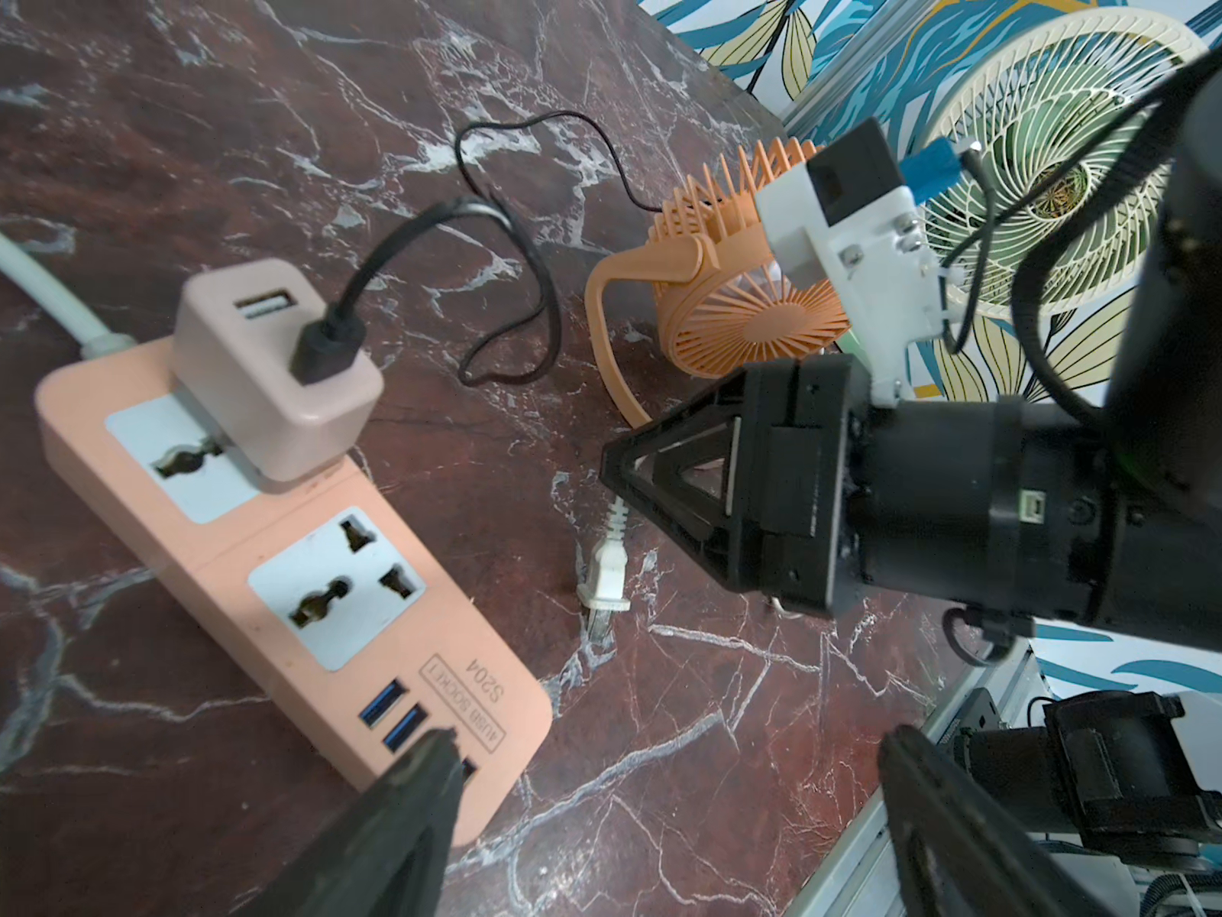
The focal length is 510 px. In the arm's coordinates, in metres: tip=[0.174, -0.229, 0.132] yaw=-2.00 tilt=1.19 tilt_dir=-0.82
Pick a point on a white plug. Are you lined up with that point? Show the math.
White plug: pixel (601, 590)
Where the gripper would land if lowered vertically: (415, 771)
Gap right in the image ~ 0.052 m
Gap up in the image ~ 0.064 m
Image right, in the arm's axes = (cos(yaw), sin(yaw)) = (cos(-2.00), sin(-2.00)) = (-0.416, -0.909)
Image up, in the arm's axes = (-sin(yaw), cos(yaw)) = (0.909, -0.416)
Move = gap right * image right + gap up * image up = 0.052 * (-0.416, -0.909) + 0.064 * (0.909, -0.416) = (0.037, -0.074) m
New position = tip + move = (0.174, -0.229) + (0.037, -0.074) = (0.211, -0.303) m
Distance to move = sqrt(0.037**2 + (-0.074)**2) = 0.083 m
Lined up (within 0.02 m)? 0.083 >= 0.02, so no
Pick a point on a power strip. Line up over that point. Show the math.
Power strip: pixel (305, 578)
Where the gripper would land if lowered vertically: (415, 771)
Gap right in the image ~ -0.052 m
Gap up in the image ~ 0.042 m
Image right, in the arm's axes = (cos(yaw), sin(yaw)) = (cos(-2.00), sin(-2.00)) = (-0.416, -0.909)
Image up, in the arm's axes = (-sin(yaw), cos(yaw)) = (0.909, -0.416)
Move = gap right * image right + gap up * image up = -0.052 * (-0.416, -0.909) + 0.042 * (0.909, -0.416) = (0.060, 0.030) m
New position = tip + move = (0.174, -0.229) + (0.060, 0.030) = (0.234, -0.199) m
Distance to move = sqrt(0.060**2 + 0.030**2) = 0.067 m
Lined up to begin with (within 0.02 m)? 0.067 >= 0.02, so no
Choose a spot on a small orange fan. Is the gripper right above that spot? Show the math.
Small orange fan: pixel (733, 316)
Where the gripper would land if lowered vertically: (415, 771)
Gap right in the image ~ 0.092 m
Gap up in the image ~ 0.203 m
Image right, in the arm's axes = (cos(yaw), sin(yaw)) = (cos(-2.00), sin(-2.00)) = (-0.416, -0.909)
Image up, in the arm's axes = (-sin(yaw), cos(yaw)) = (0.909, -0.416)
Move = gap right * image right + gap up * image up = 0.092 * (-0.416, -0.909) + 0.203 * (0.909, -0.416) = (0.146, -0.168) m
New position = tip + move = (0.174, -0.229) + (0.146, -0.168) = (0.320, -0.397) m
Distance to move = sqrt(0.146**2 + (-0.168)**2) = 0.223 m
Lined up (within 0.02 m)? 0.223 >= 0.02, so no
